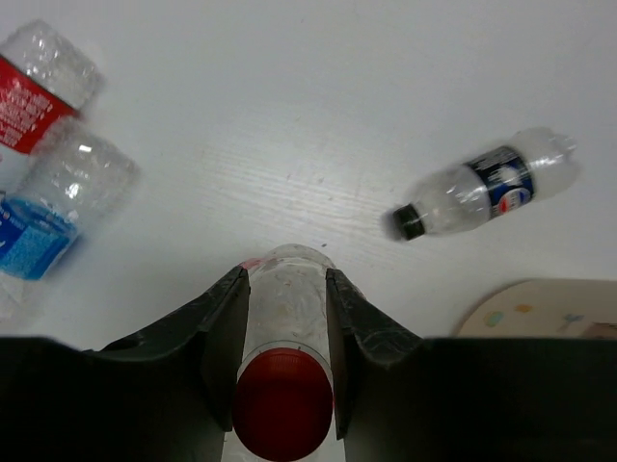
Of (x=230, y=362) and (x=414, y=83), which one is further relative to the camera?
(x=414, y=83)

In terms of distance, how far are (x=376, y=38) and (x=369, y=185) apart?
139 millimetres

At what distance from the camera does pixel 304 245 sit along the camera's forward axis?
0.35 meters

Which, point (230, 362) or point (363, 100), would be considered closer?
point (230, 362)

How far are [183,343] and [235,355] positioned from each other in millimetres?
48

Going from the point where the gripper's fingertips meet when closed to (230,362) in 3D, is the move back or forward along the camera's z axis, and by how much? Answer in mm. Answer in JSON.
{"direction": "back", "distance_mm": 37}

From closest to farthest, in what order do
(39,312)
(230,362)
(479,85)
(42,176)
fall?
(230,362)
(42,176)
(39,312)
(479,85)

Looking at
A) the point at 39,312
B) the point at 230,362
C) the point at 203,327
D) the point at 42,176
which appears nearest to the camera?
the point at 203,327

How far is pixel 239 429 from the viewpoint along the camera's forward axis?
10.7cm

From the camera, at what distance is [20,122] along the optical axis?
0.909ft

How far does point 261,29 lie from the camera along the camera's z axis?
34.5 centimetres

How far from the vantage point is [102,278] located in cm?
33.3

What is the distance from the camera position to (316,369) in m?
0.12

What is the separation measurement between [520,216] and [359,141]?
17.6 centimetres

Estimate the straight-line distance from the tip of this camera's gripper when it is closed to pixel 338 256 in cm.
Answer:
20.6

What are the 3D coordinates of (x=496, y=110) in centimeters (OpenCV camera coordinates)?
(19.1, -12.1, 36.6)

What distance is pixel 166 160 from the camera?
33.8cm

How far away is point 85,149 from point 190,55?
13.0 cm

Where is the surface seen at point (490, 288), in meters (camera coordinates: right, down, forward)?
(0.183, 0.052, 0.365)

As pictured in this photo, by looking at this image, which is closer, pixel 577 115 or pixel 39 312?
pixel 39 312

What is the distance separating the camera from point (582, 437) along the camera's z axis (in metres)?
0.03

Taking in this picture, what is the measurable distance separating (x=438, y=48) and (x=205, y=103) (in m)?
0.23

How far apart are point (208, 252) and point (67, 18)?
241 mm

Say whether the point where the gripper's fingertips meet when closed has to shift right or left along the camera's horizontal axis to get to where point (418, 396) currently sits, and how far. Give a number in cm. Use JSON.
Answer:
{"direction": "right", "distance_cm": 1.9}

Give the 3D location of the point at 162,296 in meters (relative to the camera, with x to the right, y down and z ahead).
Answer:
(-0.124, 0.056, 0.338)

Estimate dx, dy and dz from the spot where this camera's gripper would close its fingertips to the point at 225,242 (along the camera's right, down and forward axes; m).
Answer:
(-0.063, -0.010, 0.193)

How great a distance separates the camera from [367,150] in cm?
35.4
